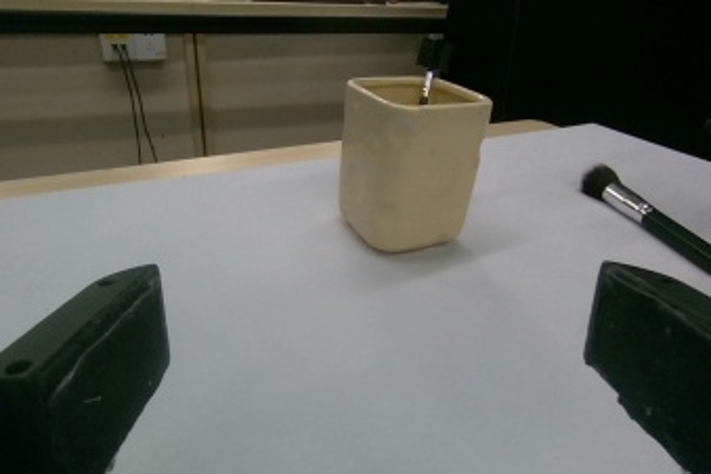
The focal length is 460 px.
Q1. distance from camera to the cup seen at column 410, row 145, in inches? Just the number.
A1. 11.2

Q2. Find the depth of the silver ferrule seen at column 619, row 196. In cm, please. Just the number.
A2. 41.7

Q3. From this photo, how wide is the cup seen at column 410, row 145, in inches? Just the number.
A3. 3.7

